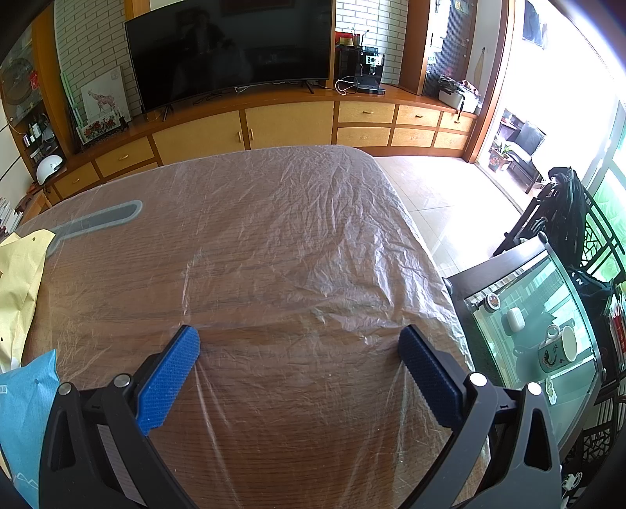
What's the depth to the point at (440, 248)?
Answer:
116.2 cm
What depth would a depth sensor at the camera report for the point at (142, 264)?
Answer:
13.1 cm
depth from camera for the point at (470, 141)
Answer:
159.9 cm
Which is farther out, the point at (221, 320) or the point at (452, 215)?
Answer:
the point at (452, 215)
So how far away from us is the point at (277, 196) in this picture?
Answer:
16.6 cm
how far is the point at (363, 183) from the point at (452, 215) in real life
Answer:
147.3 cm
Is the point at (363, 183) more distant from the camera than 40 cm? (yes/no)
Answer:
no
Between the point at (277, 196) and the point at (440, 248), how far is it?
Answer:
126.1 cm
